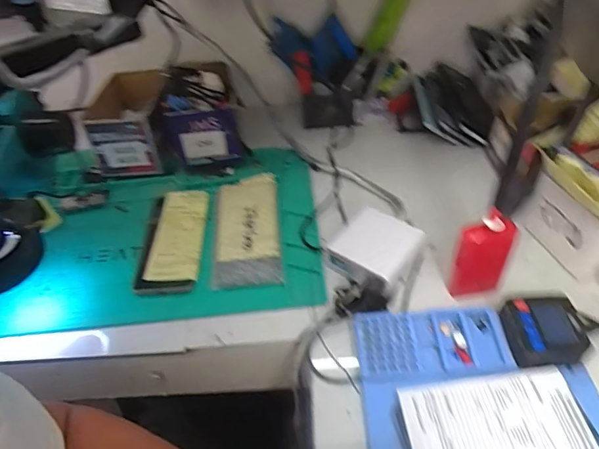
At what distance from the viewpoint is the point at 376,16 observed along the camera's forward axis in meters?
0.71

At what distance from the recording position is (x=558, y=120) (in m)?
0.65

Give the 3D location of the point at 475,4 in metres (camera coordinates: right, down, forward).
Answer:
(0.257, -0.323, 0.675)

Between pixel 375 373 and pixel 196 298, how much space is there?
0.23m

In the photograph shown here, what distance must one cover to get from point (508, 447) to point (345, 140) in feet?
1.69

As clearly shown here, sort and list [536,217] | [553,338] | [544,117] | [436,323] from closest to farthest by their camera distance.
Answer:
[553,338]
[436,323]
[536,217]
[544,117]

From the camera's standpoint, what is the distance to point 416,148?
764 mm

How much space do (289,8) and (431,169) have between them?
0.33m

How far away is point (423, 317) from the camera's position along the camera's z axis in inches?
19.63

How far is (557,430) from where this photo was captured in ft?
1.34

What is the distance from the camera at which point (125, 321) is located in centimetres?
53.9

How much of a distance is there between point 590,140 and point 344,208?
1.029 feet

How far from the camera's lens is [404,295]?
0.54m

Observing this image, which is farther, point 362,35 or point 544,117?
point 362,35

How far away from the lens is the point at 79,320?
541mm

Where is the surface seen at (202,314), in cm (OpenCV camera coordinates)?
(-11.3, 10.6, 53.9)

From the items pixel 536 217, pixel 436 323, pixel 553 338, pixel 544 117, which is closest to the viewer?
pixel 553 338

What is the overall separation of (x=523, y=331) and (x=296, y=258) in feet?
0.86

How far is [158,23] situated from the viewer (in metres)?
0.62

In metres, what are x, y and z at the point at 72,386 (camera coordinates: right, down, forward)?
(-0.273, 0.196, 0.555)

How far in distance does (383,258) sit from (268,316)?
15.2 centimetres

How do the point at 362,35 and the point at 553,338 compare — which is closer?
the point at 553,338

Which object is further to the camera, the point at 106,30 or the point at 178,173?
the point at 178,173
